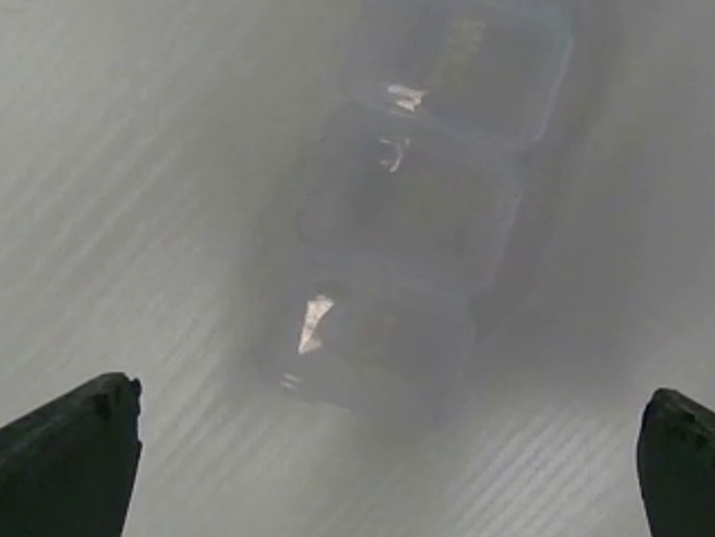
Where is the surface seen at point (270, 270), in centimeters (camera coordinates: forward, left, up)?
(19.0, 1.9, -0.1)

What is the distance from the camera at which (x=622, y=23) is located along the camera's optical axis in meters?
0.174

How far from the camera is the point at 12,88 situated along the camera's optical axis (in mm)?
189

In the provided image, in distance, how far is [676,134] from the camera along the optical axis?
6.96 inches

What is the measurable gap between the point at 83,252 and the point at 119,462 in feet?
0.216

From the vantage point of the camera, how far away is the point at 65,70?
0.614ft

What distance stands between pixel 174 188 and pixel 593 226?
8.9 cm

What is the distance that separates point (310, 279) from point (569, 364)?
0.059m

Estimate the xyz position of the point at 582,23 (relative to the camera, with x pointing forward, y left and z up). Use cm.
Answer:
(17.5, -4.5, 4.9)

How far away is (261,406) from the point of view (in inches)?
7.73

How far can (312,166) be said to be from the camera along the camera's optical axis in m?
0.185

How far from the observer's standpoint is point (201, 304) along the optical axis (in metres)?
0.193

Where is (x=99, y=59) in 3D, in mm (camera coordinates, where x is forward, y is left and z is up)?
(186, 54, 44)

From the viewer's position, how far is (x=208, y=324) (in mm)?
194

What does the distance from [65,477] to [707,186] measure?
13.4 centimetres

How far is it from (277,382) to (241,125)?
2.21 inches

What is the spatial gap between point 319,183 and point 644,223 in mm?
69

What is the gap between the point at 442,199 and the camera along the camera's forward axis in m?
0.184

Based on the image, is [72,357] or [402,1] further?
[72,357]
